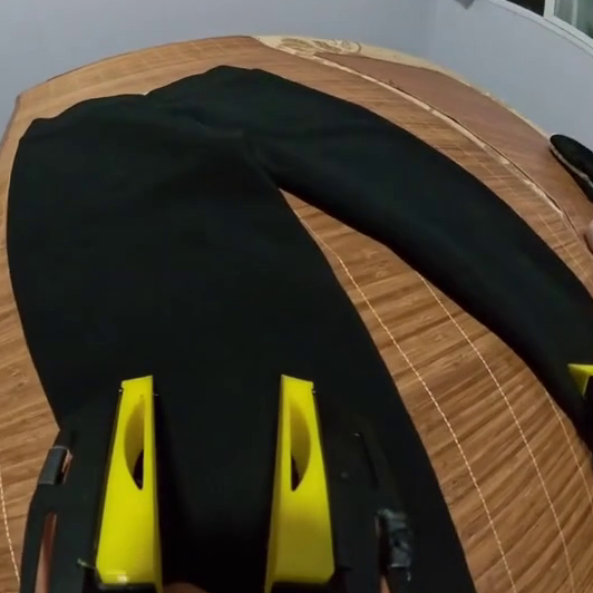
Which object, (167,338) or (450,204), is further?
(450,204)

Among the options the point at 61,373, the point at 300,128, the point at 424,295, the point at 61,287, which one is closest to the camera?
the point at 61,373

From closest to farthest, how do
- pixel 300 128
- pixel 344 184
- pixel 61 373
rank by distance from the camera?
1. pixel 61 373
2. pixel 344 184
3. pixel 300 128

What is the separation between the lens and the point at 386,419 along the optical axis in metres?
0.195

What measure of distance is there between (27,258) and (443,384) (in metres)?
0.368

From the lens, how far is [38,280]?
0.210m

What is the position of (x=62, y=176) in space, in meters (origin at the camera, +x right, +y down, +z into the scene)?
(-0.259, -0.164, 0.302)

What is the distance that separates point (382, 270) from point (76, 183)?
0.328 metres

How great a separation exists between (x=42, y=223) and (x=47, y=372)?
0.583 feet

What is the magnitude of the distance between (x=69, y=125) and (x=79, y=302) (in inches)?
15.95

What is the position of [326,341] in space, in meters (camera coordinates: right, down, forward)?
(0.021, 0.030, 0.220)

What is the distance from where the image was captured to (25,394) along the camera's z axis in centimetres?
15.2

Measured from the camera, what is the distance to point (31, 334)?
179 mm

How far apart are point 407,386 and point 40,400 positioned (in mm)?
254

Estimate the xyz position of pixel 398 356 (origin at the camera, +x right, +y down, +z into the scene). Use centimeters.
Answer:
(7.5, 3.9, 22.6)

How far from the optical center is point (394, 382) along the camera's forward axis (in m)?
0.212

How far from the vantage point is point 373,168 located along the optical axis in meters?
0.355

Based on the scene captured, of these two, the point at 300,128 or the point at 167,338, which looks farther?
the point at 300,128

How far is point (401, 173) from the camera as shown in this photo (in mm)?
363

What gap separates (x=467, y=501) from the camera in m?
0.167

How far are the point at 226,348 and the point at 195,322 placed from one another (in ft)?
0.099

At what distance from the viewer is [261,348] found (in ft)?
0.680

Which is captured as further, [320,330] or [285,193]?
[285,193]
